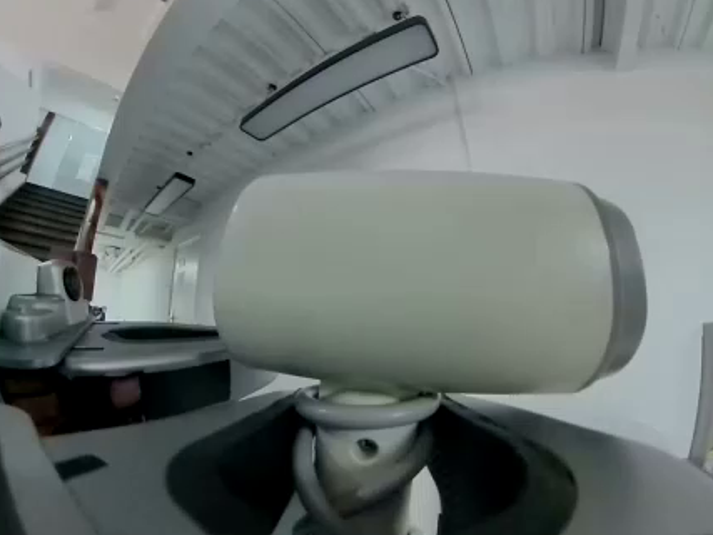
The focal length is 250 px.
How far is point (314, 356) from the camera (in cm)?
6.5
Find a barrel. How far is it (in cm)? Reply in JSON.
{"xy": [413, 281], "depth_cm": 5.7}
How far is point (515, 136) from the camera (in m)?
1.12
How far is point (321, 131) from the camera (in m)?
1.78
